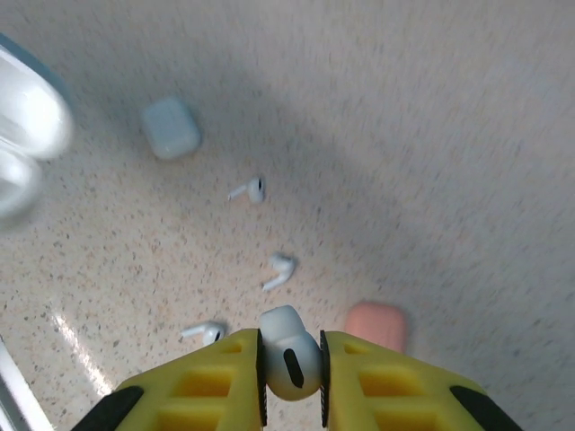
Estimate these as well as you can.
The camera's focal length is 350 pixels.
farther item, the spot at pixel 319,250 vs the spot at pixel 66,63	spot at pixel 66,63
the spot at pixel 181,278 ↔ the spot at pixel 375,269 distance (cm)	15.7
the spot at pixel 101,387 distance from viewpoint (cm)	25.4
